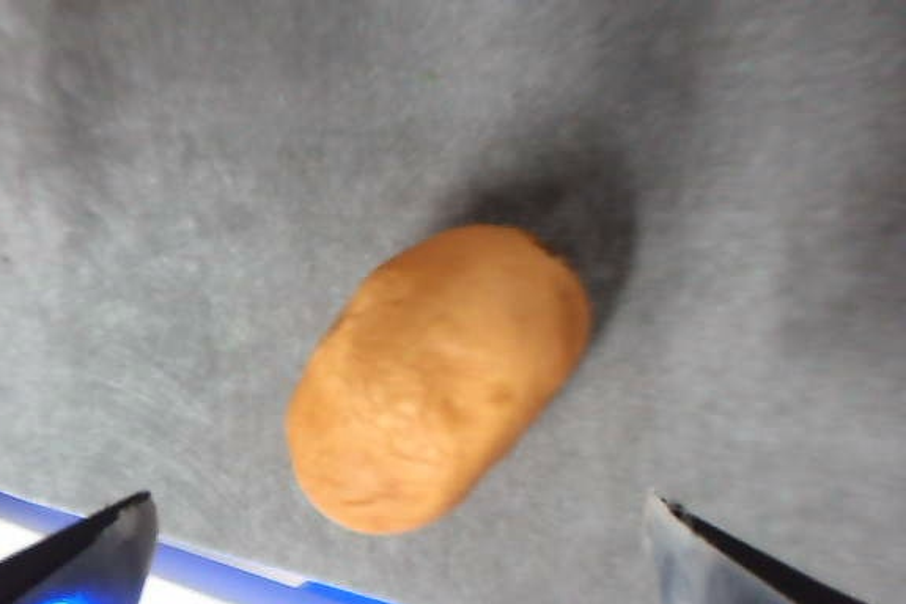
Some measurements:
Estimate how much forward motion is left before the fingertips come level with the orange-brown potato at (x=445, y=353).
3.6 centimeters
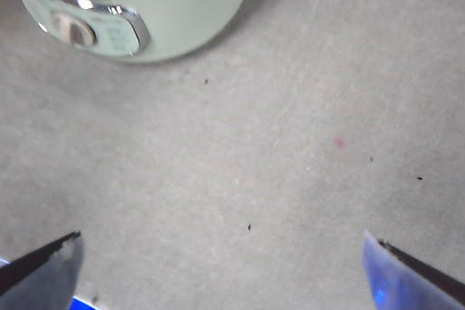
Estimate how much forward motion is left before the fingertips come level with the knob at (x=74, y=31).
26.0 centimeters
